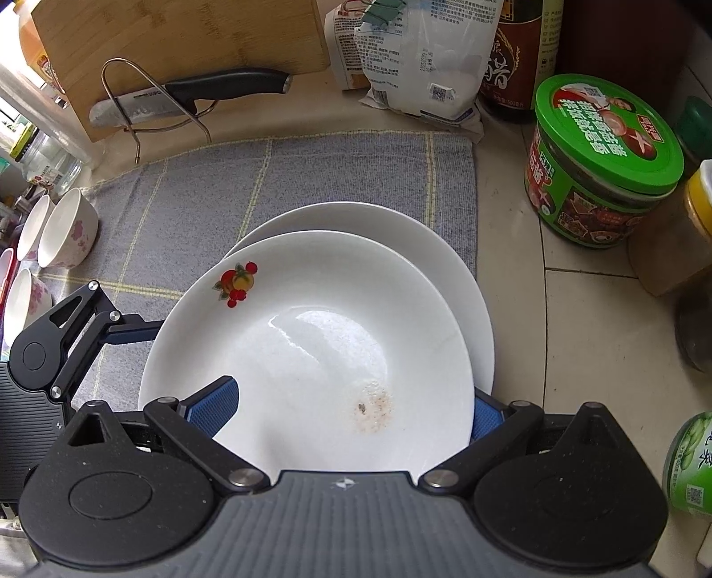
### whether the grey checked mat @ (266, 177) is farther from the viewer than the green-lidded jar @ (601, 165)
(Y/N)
Y.

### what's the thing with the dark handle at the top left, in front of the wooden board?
It's a knife resting in a wire stand.

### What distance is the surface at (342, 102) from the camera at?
Approx. 27 cm.

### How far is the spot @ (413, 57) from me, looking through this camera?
Approx. 19 cm.

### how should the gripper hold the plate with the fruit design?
Gently by the rim, keeping it level

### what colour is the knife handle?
Black

